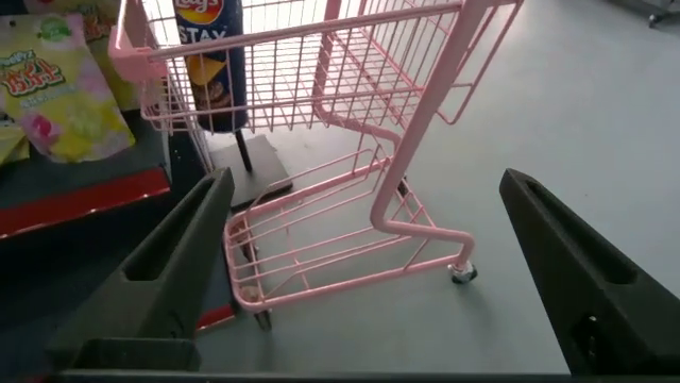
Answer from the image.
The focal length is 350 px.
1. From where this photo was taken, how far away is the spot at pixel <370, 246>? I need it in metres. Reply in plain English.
Estimated at 1.1m.
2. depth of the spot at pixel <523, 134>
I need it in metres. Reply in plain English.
The depth is 1.4m.
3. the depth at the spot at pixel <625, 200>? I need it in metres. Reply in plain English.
I'd say 1.2m.
